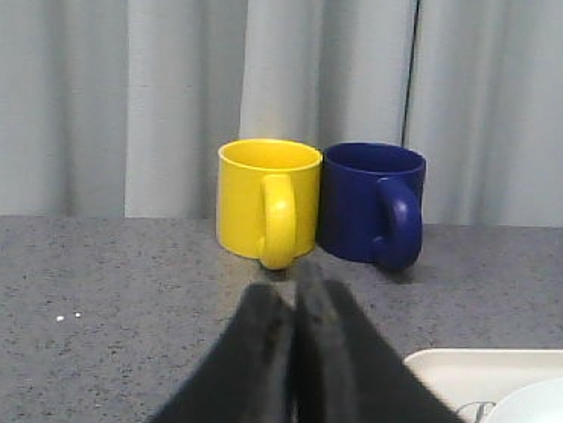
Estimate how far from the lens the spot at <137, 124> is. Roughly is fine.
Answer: Looks like 68 cm.
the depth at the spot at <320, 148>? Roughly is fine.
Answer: It's roughly 71 cm from the lens.
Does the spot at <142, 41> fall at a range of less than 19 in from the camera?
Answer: No.
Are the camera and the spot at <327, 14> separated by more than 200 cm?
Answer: No.
